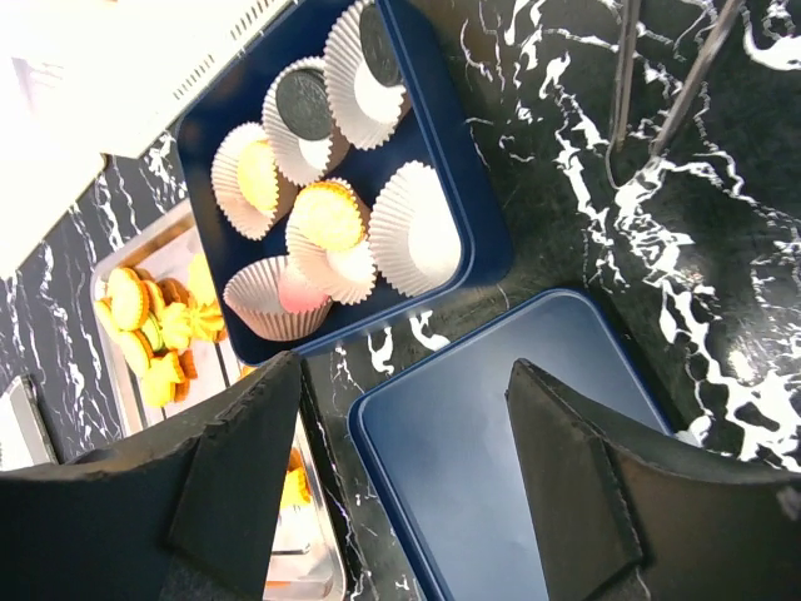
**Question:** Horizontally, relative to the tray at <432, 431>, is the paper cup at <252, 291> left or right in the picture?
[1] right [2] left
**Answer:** [2] left

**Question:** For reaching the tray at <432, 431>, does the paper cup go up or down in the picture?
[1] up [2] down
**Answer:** [2] down

